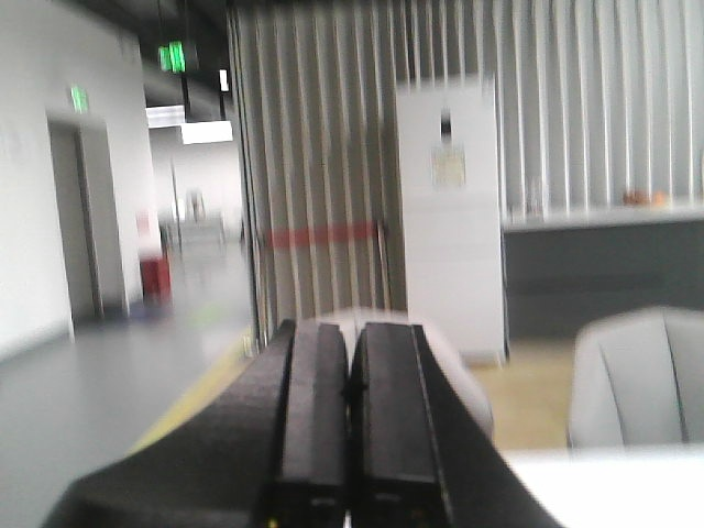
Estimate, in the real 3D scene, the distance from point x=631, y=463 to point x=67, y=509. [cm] About 97.0 centimetres apart.
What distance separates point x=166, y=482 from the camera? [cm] Estimated at 6.6 centimetres.
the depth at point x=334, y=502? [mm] It's about 71 millimetres away.
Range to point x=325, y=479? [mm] I'd estimate 72 millimetres.
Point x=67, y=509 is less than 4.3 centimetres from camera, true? No
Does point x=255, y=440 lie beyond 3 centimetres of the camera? Yes
